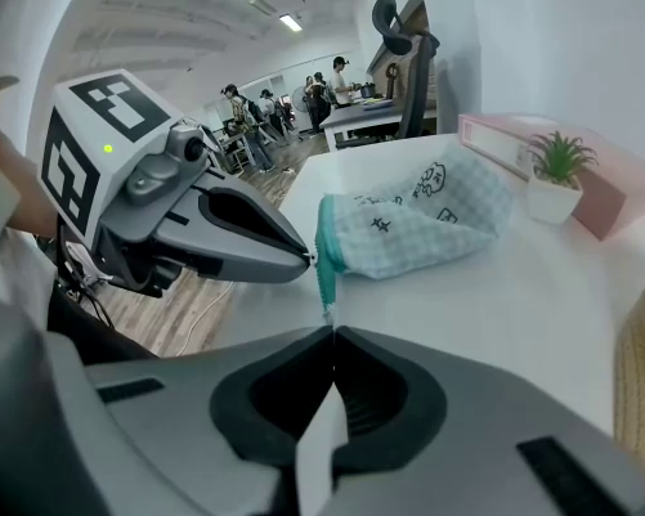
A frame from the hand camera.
pixel (335,133) depth:
106 centimeters
farther from lens, pixel (366,187) or pixel (206,324):
Pixel (206,324)
pixel (249,63) observed depth:
323 centimeters
